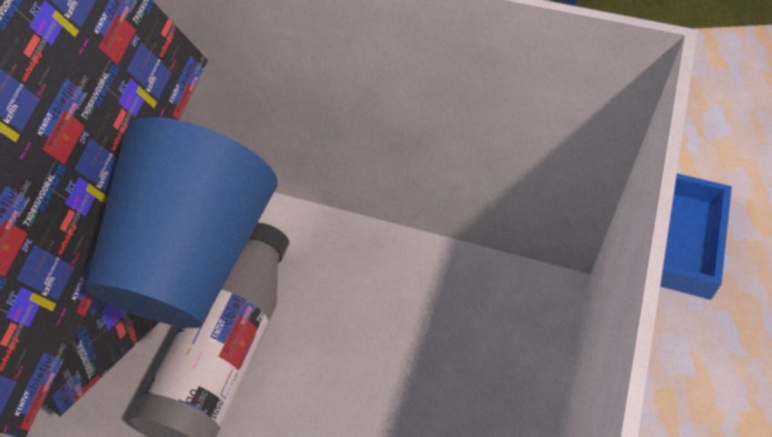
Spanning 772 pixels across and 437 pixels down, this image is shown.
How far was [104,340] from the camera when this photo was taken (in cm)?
42.7

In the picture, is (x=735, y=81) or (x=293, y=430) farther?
(x=735, y=81)

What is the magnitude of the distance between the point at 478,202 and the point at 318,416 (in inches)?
6.73

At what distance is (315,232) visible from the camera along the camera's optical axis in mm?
551

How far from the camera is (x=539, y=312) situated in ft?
1.676

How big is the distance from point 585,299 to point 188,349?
261mm

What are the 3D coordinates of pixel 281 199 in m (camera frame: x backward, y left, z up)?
(-0.569, 0.078, 0.014)

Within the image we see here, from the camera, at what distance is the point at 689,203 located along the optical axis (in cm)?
55.8

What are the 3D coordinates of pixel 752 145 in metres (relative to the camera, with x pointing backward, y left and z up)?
(-0.591, -0.285, 0.057)

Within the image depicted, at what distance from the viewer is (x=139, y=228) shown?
32.6cm

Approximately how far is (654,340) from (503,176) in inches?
5.97

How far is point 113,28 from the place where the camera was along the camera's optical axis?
364 millimetres

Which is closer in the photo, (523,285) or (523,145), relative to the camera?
(523,145)

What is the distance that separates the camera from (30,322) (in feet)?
1.123

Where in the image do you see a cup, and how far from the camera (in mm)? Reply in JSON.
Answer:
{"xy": [177, 219], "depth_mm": 328}

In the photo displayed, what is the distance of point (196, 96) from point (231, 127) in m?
0.032

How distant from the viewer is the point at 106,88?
36.4cm
